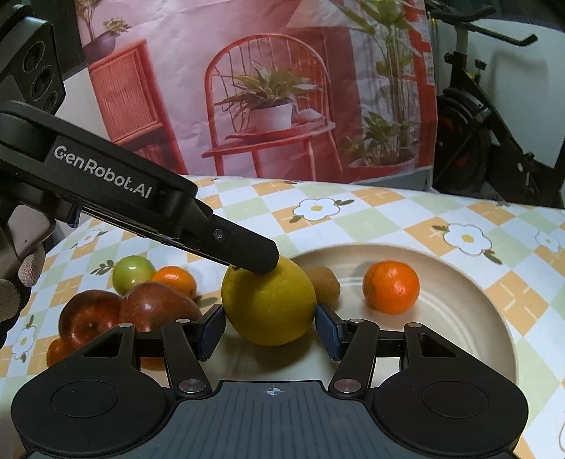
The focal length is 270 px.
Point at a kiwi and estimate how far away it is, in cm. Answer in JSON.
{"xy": [323, 285], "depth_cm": 17.6}
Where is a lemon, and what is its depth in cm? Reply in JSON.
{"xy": [270, 306], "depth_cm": 12.3}
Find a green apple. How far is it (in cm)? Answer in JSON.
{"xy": [132, 274], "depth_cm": 21.3}
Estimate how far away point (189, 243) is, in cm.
9.9
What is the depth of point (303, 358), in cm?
15.7
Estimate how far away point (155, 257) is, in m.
0.296
